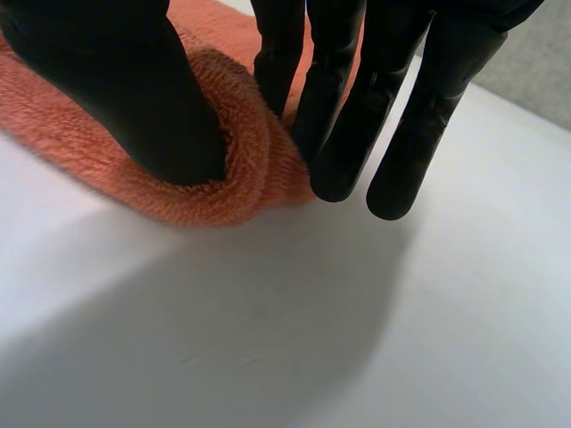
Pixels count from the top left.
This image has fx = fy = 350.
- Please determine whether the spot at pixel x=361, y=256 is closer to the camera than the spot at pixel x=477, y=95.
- Yes
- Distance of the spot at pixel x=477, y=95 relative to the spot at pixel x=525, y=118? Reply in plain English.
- I'd say 63 mm.
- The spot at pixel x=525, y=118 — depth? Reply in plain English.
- It's about 439 mm away.
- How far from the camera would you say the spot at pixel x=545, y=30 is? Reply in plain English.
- 488 mm or so.
